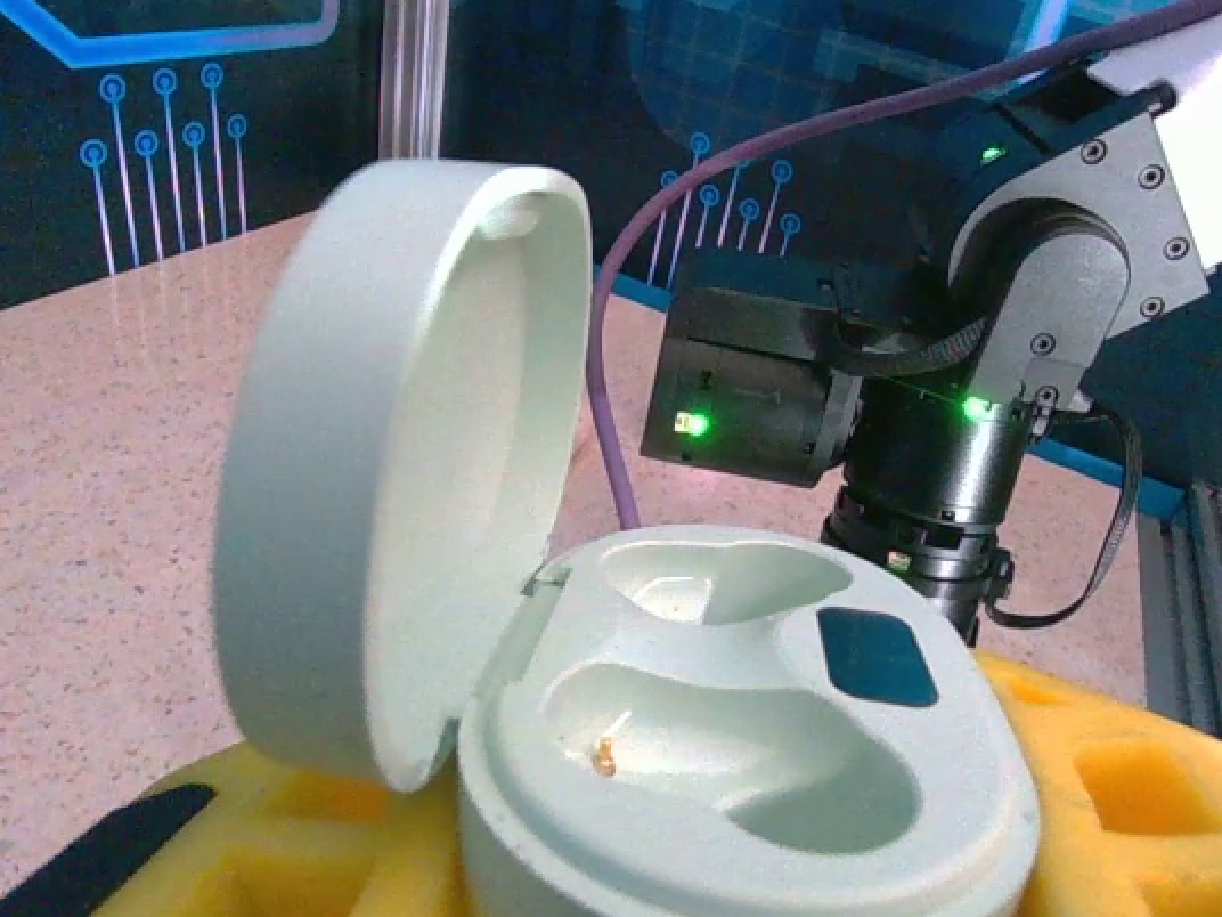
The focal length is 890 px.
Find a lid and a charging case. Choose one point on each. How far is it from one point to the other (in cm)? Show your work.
Lid: at (336, 617), depth ≈ 5.2 cm
Charging case: at (701, 721), depth ≈ 6.8 cm
Gap across the image ≈ 2.4 cm
Depth gap = 6.8 - 5.2 = 1.6 cm
Total distance = √(gap across the image² + depth gap²) = √(2.4² + 1.6²) = 2.9 cm
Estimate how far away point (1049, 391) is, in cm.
24.9
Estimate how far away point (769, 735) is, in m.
0.067
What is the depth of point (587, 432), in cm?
56.3
